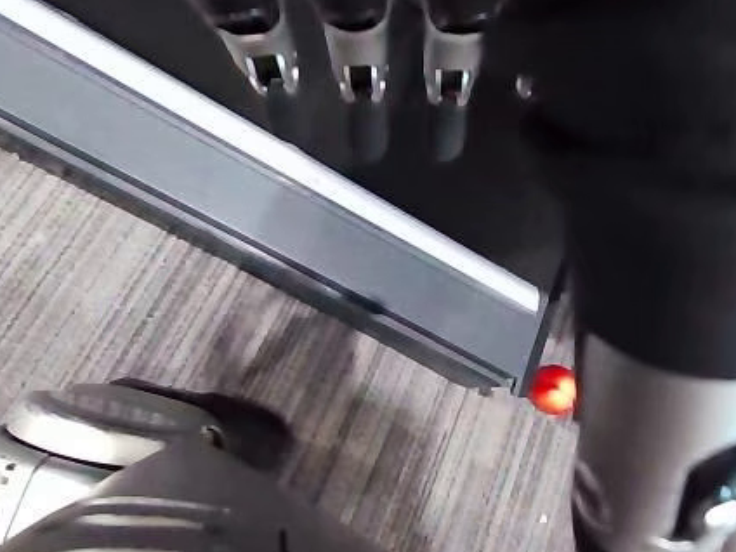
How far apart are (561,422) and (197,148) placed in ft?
1.663

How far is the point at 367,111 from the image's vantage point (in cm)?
17.5

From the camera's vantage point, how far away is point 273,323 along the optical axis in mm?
583

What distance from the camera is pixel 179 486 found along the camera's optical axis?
8.53 inches

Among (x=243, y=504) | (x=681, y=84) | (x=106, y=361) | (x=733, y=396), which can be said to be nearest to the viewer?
(x=681, y=84)

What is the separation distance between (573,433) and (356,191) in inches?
15.99

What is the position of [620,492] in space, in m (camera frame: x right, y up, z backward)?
(0.047, -0.040, -0.095)

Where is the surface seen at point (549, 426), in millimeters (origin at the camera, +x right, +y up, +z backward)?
(223, -184, -627)

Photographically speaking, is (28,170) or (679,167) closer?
(679,167)

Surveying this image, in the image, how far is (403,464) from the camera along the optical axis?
580 millimetres

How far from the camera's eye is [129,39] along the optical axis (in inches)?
18.46

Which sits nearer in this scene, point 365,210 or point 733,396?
point 733,396

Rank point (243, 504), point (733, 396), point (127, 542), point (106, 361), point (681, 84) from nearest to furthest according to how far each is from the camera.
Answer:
point (681, 84), point (733, 396), point (127, 542), point (243, 504), point (106, 361)

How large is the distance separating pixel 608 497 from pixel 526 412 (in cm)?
56.3

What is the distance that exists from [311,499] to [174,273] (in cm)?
27.2

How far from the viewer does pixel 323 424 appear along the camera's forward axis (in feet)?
1.877

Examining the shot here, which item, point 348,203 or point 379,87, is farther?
point 348,203

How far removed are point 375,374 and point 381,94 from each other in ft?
1.503

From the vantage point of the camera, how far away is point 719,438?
80 mm

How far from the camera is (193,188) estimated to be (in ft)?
1.500

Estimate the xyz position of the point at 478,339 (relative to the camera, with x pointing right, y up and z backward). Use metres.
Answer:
(0.103, -0.059, -0.478)

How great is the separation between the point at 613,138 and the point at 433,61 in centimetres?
10.0

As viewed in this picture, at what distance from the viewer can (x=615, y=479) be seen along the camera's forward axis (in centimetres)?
9.4
